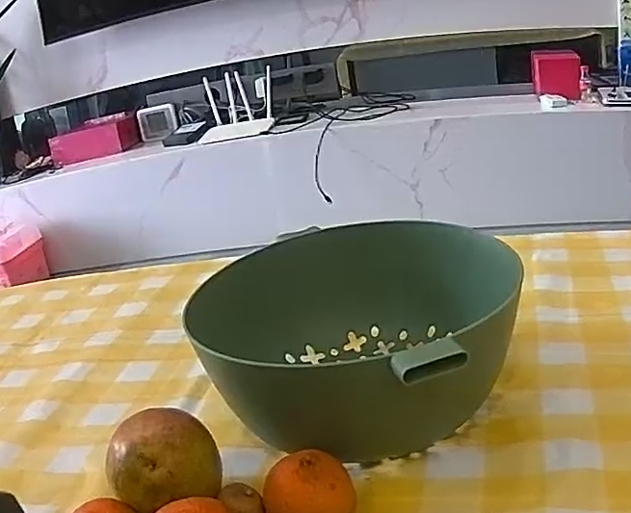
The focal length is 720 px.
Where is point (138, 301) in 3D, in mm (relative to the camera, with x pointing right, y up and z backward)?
(-168, -38, -668)

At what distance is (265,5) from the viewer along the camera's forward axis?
1.987 m

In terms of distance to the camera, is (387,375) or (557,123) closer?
(387,375)

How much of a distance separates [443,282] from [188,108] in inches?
70.81

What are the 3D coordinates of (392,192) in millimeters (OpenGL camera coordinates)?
(193, 167, -1850)

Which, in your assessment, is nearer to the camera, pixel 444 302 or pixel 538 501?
pixel 538 501

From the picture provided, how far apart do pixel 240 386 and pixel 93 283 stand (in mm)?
438

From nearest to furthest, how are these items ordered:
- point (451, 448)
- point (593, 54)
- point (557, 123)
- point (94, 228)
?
point (451, 448)
point (557, 123)
point (593, 54)
point (94, 228)

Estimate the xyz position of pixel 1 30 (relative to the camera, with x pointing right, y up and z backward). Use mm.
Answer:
(-1054, 779, -2162)

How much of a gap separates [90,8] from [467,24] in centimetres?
108.2

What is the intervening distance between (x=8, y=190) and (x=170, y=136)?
0.553 metres

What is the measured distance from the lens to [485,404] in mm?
409

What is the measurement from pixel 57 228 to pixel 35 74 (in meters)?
0.547

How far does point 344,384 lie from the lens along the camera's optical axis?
32.8cm

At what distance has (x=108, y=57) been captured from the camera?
2140 millimetres

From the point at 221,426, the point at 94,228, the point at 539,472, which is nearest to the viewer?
the point at 539,472

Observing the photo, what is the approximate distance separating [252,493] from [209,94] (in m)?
1.813

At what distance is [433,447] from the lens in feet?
1.250

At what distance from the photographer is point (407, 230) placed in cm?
48.6

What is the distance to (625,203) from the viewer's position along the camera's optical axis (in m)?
1.717

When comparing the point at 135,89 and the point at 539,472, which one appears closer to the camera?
the point at 539,472

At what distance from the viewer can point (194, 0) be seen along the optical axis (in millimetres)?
1928

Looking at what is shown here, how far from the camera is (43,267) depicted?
2.105 metres
